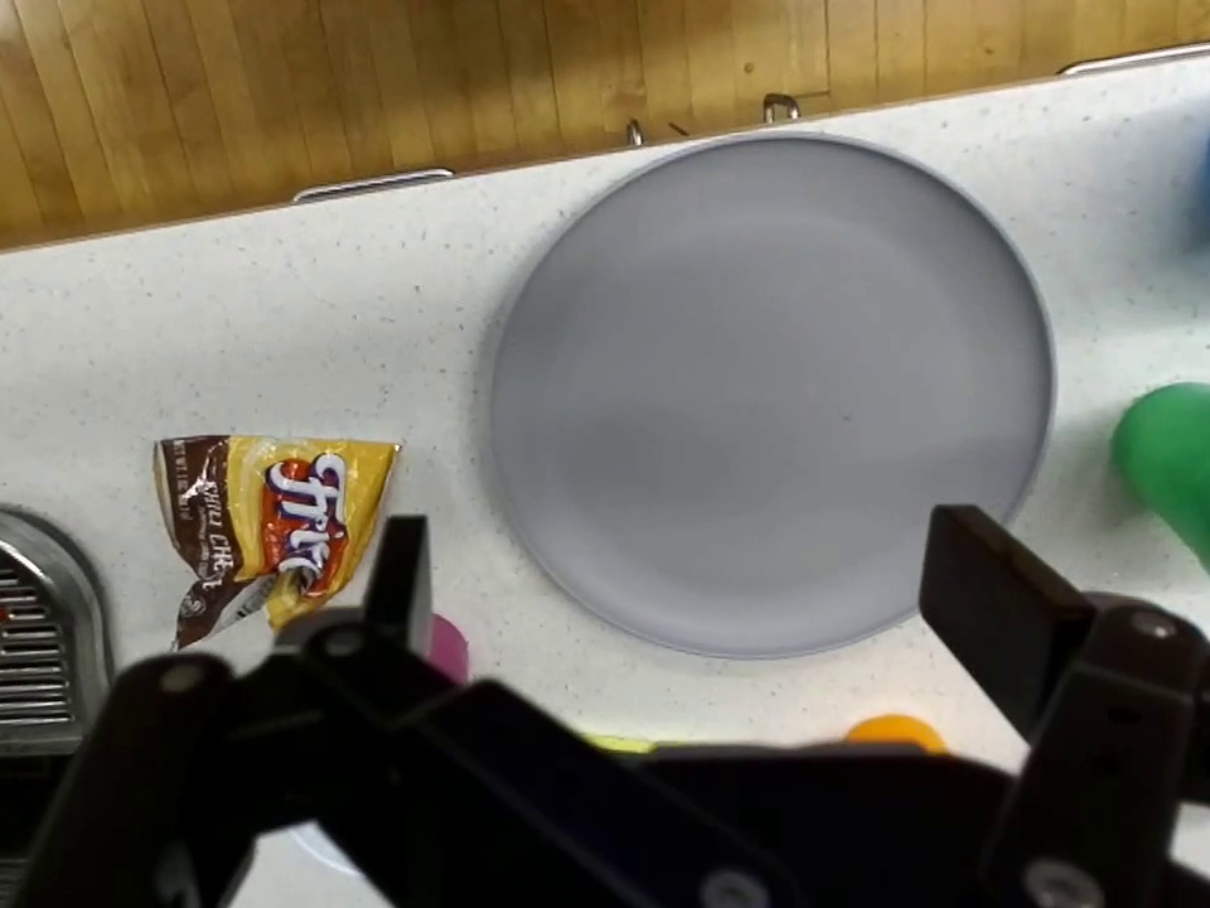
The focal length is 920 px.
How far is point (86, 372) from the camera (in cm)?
48.2
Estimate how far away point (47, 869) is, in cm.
8.2
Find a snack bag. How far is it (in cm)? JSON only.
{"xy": [270, 500], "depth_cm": 47.1}
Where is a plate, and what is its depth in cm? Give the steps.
Pixel: (774, 373)
Edge pixels: (565, 590), (967, 197)
Apparent size = √((967 - 565)² + (590 - 197)²) = 562 px
Real size ≈ 26.3 cm
Distance from the camera = focal length · real size / apparent size = 920 · 26.3 / 562 = 43.1 cm
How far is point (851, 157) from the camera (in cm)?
40.6
